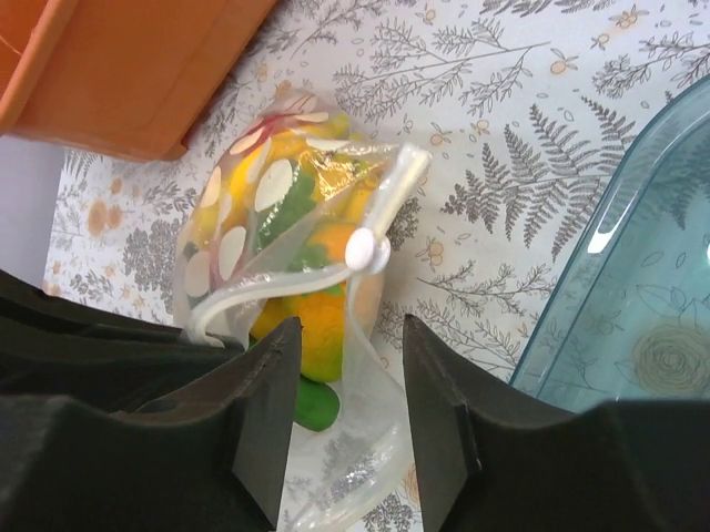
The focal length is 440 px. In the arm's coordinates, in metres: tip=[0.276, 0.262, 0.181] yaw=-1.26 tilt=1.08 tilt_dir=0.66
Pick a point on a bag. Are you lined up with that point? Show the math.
Bag: pixel (282, 241)
Where the gripper would land if lowered vertically: (489, 322)
Gap right in the image ≈ -0.043 m
Gap up in the image ≈ 0.036 m
Image right, in the arm's axes = (cos(yaw), sin(yaw)) = (cos(-1.26), sin(-1.26)) = (0.306, -0.952)
Image up, in the arm's axes = (-sin(yaw), cos(yaw)) = (0.952, 0.306)
Move = gap right · image right + gap up · image up = -0.043 · (0.306, -0.952) + 0.036 · (0.952, 0.306) = (0.021, 0.052) m
Goal = tip + move = (0.276, 0.262) + (0.021, 0.052) = (0.297, 0.314) m
Distance to move = √(0.021² + 0.052²) = 0.056 m
Lined up (within 0.02 m)? 0.056 ≥ 0.02, so no
